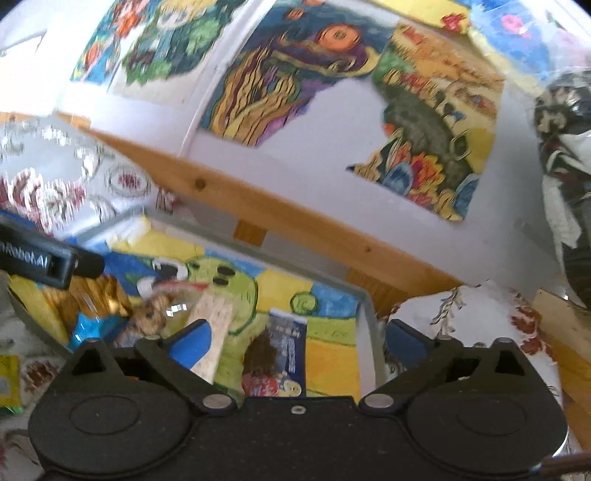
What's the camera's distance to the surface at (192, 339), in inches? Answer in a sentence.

The camera sees the surface at (192, 339) at a depth of 4.1 inches.

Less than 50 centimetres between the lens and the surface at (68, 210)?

Yes

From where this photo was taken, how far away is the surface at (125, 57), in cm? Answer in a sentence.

From where the picture was taken, the surface at (125, 57) is about 44.0 centimetres away.

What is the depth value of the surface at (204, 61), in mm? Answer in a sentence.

The surface at (204, 61) lies at roughly 432 millimetres from the camera.

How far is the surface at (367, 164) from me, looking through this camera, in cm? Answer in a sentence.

The depth of the surface at (367, 164) is 44.7 centimetres.

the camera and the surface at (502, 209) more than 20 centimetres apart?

Yes

